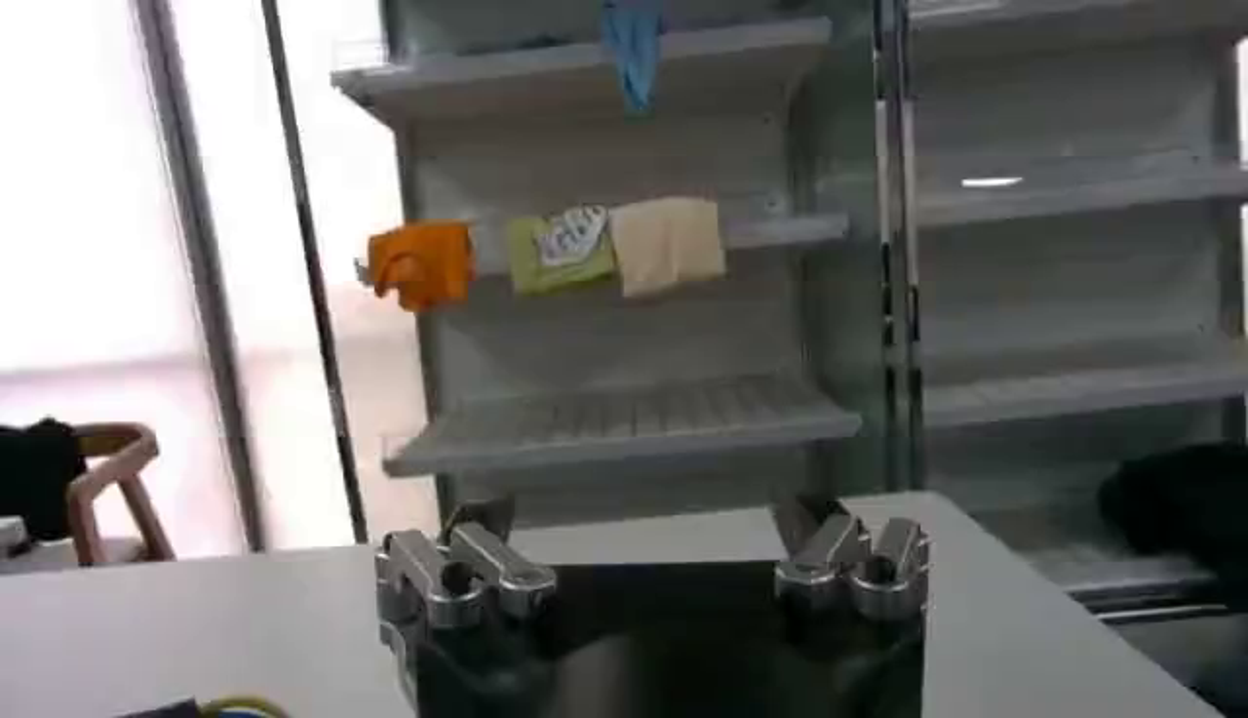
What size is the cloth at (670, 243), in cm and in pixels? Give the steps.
Real size: about 18.4 cm
Edges: (616, 253), (718, 236)
Apparent size = sqrt((718 - 616)^2 + (253 - 236)^2) = 103 px
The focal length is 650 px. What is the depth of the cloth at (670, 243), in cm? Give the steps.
Distance from the camera = focal length * real size / apparent size = 650 * 18.4 / 103 = 116.1 cm
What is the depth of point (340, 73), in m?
1.192
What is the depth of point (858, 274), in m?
1.172
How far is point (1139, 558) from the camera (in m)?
1.239
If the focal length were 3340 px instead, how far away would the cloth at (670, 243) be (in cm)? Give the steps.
Distance from the camera = focal length * real size / apparent size = 3340 * 18.4 / 103 = 596.7 cm
